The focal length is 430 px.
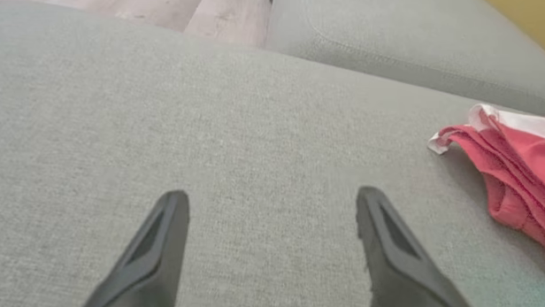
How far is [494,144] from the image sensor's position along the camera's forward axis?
0.310 m

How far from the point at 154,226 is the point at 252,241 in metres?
0.150

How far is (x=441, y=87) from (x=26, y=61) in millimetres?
607

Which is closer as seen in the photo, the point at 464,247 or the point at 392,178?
the point at 464,247

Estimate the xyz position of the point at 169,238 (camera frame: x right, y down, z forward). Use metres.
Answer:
(-0.021, 0.018, 0.089)

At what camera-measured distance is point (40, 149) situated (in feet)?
0.848

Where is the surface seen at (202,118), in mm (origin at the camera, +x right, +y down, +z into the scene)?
(-52, -25, 320)

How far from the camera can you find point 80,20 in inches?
17.02

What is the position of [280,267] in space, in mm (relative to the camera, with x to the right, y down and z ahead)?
(5, 61, 228)

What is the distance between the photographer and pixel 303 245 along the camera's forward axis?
24.3cm

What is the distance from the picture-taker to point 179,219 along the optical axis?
9.6 cm

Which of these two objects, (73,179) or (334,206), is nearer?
(73,179)

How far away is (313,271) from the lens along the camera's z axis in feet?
0.756

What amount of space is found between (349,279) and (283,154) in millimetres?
105

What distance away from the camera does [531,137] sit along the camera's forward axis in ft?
1.030

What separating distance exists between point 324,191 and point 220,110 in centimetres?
10.9

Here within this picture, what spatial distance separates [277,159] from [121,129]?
107mm

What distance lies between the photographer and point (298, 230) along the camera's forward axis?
250mm

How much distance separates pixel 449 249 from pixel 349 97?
186 millimetres

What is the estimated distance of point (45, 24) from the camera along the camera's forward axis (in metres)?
0.407

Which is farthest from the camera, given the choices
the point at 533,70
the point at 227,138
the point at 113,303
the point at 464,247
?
the point at 533,70

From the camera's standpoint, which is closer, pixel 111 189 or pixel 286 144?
pixel 111 189

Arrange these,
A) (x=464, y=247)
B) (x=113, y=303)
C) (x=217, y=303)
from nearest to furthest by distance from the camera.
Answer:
(x=113, y=303)
(x=217, y=303)
(x=464, y=247)
